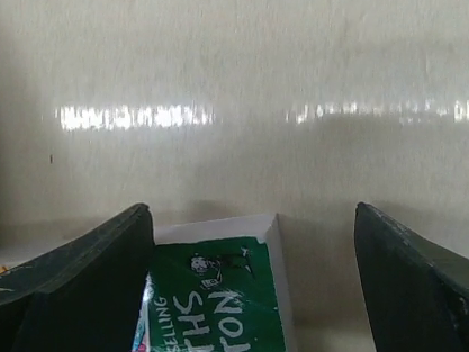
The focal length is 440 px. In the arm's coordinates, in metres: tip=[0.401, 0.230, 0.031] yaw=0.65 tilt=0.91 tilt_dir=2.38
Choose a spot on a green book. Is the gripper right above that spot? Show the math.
Green book: at (225, 335)
Where the gripper would land: (255, 212)
Error right in the picture: about -0.006 m
Error up in the picture: about -0.038 m
Picture right, in the arm's axes = (cos(yaw), sin(yaw)) = (cos(0.65), sin(0.65)) = (0.796, 0.605)
Picture up, in the arm's axes = (-sin(yaw), cos(yaw)) = (-0.605, 0.796)
Move = error right * picture right + error up * picture up = -0.006 * (0.796, 0.605) + (-0.038) * (-0.605, 0.796) = (0.018, -0.034) m
Goal = tip + move = (0.401, 0.230) + (0.018, -0.034) = (0.419, 0.196) m
Length of the move = sqrt(0.018^2 + (-0.034)^2) = 0.038 m
Lined up (within 0.02 m)? 0.038 >= 0.02, so no
